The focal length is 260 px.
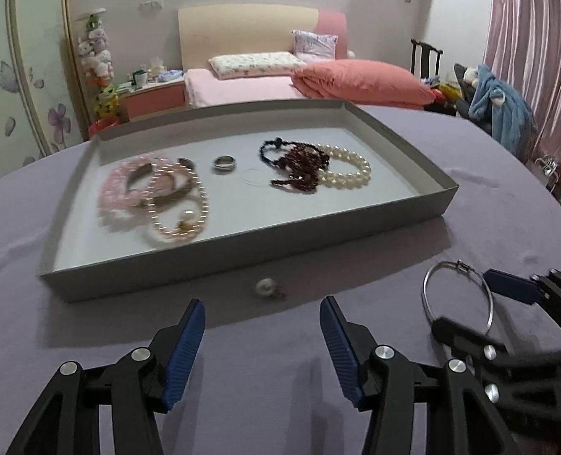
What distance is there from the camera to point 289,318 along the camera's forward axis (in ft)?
0.450

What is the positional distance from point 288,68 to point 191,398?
1.889 metres

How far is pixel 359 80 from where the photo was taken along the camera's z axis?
104.8cm

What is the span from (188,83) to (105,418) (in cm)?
184.5

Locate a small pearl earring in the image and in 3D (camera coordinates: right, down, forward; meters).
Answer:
(265, 288), at (-0.008, 0.035, 0.144)

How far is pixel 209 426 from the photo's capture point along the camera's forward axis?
9.2 centimetres

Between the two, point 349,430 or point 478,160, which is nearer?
point 349,430

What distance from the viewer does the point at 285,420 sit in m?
0.098

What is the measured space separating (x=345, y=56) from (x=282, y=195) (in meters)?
2.460

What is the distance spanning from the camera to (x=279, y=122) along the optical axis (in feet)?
0.984

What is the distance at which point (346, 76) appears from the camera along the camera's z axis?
3.423 ft

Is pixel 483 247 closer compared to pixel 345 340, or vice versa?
pixel 345 340

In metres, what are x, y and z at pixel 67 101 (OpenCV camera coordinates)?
(-1.455, -0.914, 1.179)

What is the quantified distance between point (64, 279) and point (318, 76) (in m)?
1.350

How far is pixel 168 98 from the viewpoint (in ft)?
5.030

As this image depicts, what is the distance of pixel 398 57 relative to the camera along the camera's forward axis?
2.226m

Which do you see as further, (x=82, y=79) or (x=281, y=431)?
(x=82, y=79)

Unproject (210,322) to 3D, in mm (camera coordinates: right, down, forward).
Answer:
(-38, 52, 131)
